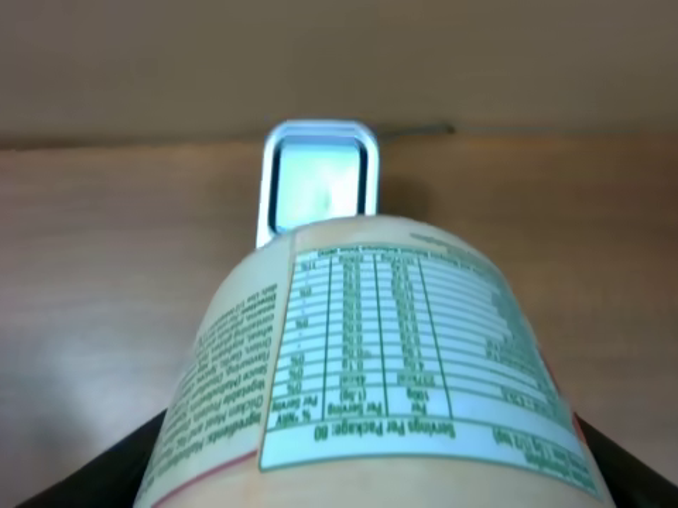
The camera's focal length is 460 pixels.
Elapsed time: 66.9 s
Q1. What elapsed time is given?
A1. 66.9 s

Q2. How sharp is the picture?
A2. It is rather soft and blurry, so the small print is hard to read.

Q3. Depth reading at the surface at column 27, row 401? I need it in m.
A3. 0.385

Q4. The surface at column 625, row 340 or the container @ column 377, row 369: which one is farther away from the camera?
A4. surface at column 625, row 340

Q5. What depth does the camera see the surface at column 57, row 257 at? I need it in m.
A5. 0.440

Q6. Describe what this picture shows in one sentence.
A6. A rounded item with a printed nutrition table is seen close up, with a small silver-framed rectangular object behind it on a brown wooden surface.

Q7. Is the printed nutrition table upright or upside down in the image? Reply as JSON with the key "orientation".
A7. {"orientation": "upside down"}

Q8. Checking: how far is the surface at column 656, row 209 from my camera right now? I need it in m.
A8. 0.400

